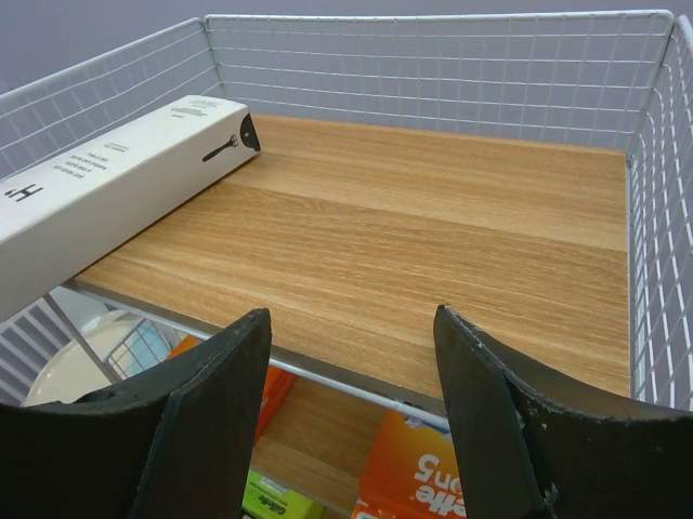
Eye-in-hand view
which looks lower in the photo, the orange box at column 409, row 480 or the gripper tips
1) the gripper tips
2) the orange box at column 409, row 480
2
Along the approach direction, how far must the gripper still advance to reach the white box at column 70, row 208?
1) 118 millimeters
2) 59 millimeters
2
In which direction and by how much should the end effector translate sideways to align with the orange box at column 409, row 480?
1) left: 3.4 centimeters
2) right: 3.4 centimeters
2
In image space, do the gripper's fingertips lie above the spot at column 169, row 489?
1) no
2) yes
2
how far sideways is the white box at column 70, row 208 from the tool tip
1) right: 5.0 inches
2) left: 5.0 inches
2
